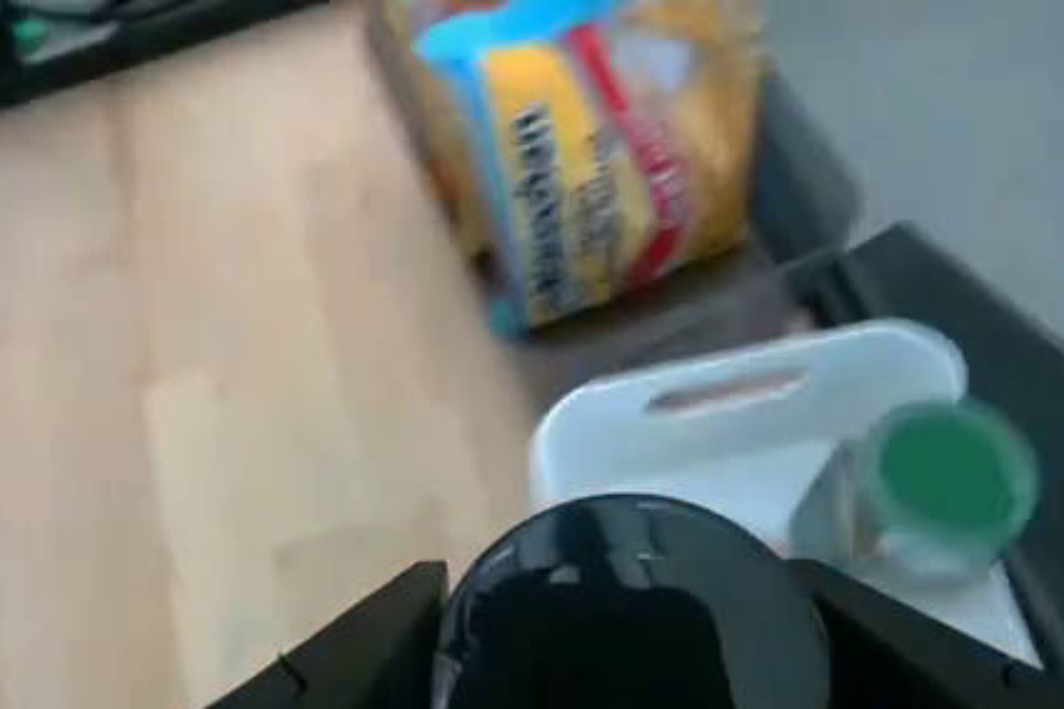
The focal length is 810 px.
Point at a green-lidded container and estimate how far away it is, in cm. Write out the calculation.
Location: (915, 510)
Edge pixels: (915, 405), (915, 587)
Apparent size = 587 - 405 = 182 px
Actual size ≈ 5.0 cm
Distance = focal length · actual size / apparent size = 810 · 5.0 / 182 = 22.3 cm
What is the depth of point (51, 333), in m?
0.40
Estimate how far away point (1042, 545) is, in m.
0.65
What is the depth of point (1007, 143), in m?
1.39
